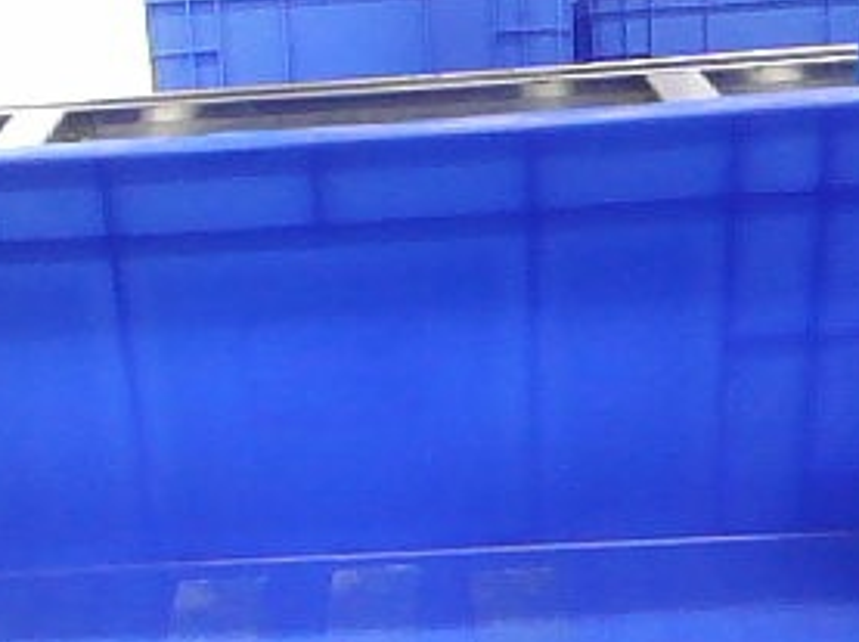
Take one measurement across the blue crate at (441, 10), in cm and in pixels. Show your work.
Actual size ≈ 41.7 cm
Edges: (150, 32), (571, 2)
Apparent size = √((571 - 150)² + (32 - 2)²) = 422 px
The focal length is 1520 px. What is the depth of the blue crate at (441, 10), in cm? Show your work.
Depth = focal length × actual size / apparent size = 1520 × 41.7 / 422 = 150.2 cm
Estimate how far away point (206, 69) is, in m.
1.534
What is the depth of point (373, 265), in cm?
50.6
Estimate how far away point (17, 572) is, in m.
0.561
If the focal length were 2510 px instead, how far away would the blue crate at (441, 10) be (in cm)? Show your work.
Depth = focal length × actual size / apparent size = 2510 × 41.7 / 422 = 248.0 cm
